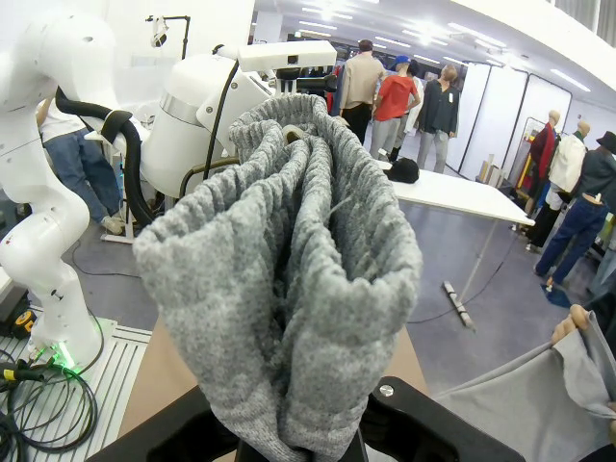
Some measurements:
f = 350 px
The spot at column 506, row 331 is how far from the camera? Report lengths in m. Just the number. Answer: 2.23
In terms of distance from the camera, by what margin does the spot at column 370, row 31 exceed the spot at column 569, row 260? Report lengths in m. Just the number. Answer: 2.54
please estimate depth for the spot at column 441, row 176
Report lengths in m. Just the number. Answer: 2.18
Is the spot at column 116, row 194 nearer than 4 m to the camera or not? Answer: yep
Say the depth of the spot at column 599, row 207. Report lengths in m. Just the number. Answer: 2.27
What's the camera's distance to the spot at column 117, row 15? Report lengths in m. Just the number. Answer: 2.40
